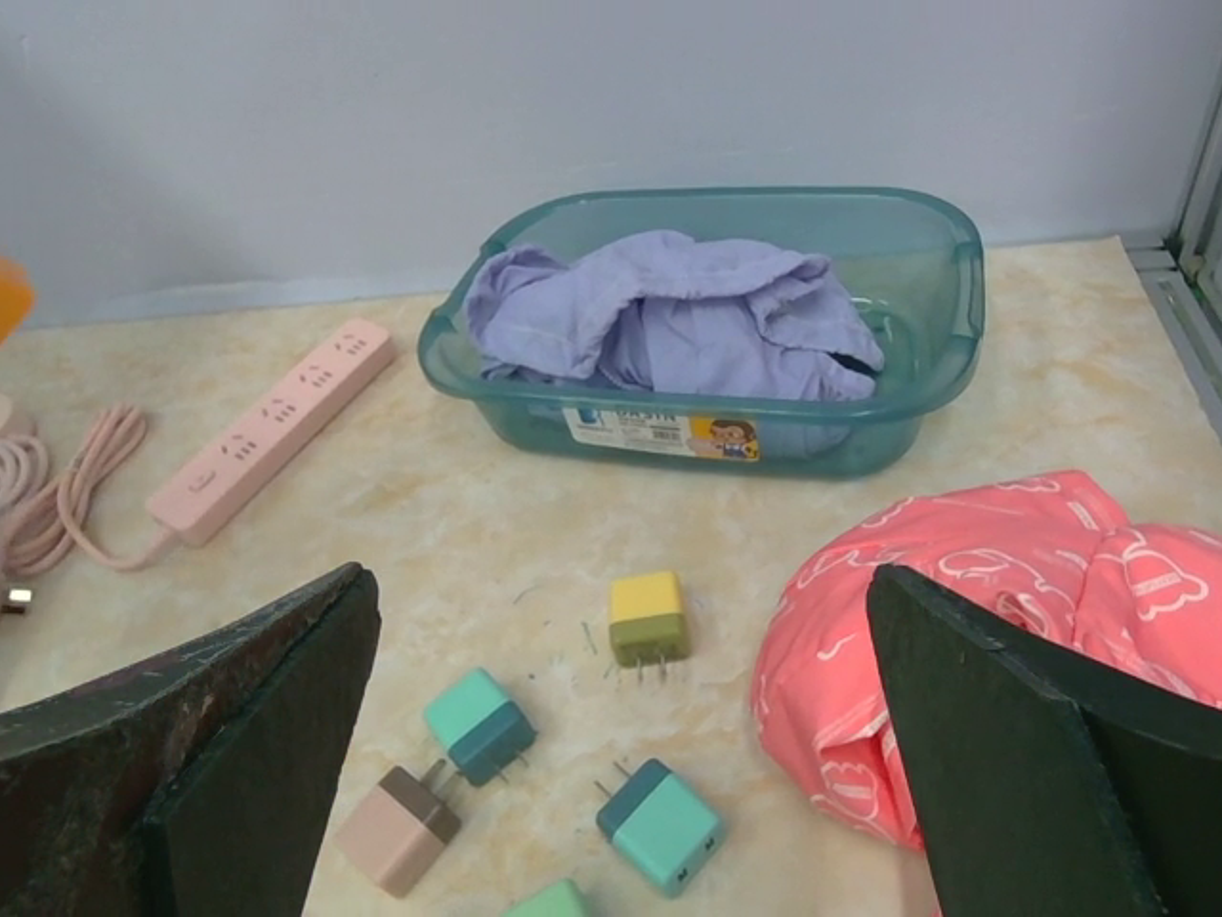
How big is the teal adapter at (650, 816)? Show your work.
Real size ≈ 4.8 cm
Edge pixels: (621, 788), (701, 864)
Size in the image = √((701 − 621)² + (864 − 788)²) = 110 px
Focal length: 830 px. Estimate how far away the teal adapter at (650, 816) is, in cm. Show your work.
Depth = focal length × real size ÷ size in the image = 830 × 4.8 ÷ 110 = 36.2 cm
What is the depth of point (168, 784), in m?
0.083
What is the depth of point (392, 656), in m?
0.490
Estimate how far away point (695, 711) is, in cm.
43.2
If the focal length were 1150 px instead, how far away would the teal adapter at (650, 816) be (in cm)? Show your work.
Depth = focal length × real size ÷ size in the image = 1150 × 4.8 ÷ 110 = 50.2 cm
